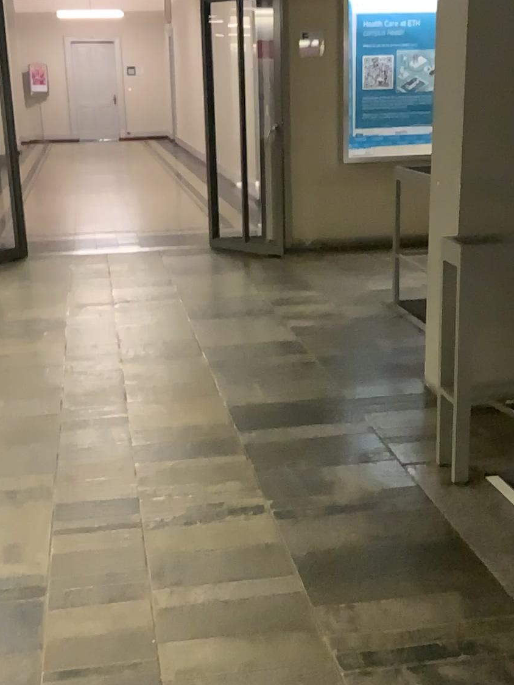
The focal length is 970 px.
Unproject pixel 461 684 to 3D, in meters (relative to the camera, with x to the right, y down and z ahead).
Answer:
(0.51, 0.85, 2.42)

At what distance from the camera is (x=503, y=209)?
4.12 meters

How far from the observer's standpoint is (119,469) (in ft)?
12.4

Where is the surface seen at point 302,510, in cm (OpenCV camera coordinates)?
(16, 59, 341)

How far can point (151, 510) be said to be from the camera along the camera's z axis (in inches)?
135

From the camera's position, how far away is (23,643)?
8.69 ft

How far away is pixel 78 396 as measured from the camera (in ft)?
15.2

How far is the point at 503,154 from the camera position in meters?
4.11

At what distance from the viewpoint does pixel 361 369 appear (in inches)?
194

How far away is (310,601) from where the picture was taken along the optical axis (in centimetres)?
283

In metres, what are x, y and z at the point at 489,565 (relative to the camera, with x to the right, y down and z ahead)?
(0.72, 0.69, 3.00)

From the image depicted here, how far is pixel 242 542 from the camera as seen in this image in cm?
319
